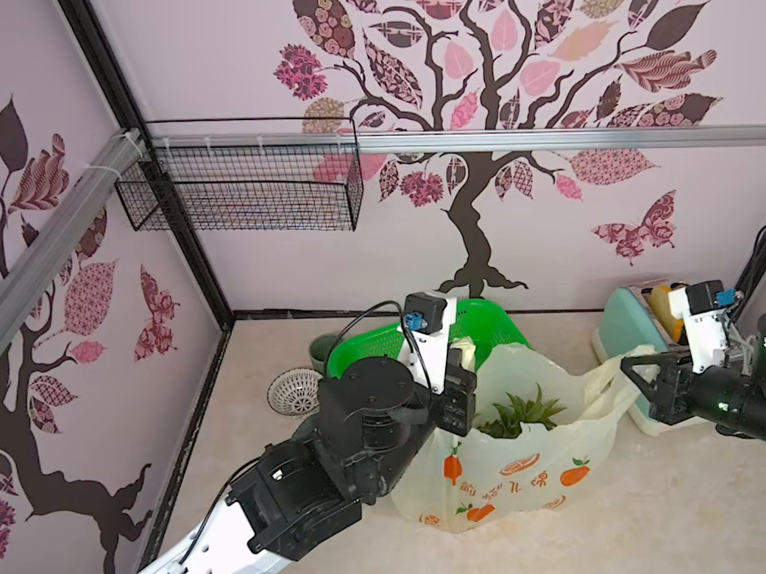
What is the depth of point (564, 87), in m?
0.899
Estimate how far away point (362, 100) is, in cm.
90.6
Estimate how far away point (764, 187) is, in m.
1.046
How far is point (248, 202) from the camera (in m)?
0.953
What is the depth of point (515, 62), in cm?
86.1
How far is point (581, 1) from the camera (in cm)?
79.8
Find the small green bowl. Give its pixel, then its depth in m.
(322, 347), 1.072 m
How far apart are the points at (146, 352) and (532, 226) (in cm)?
78.3
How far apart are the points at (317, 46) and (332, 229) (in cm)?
28.2
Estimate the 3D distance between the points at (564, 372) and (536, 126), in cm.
47.2
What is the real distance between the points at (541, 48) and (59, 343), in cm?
84.9
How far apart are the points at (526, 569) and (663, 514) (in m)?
0.264
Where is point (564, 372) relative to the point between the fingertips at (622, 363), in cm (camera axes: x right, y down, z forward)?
-4.5, 1.4, 11.6
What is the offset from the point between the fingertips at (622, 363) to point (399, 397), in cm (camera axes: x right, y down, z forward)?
-24.4, 2.6, -24.3
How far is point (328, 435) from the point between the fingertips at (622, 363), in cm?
37.8
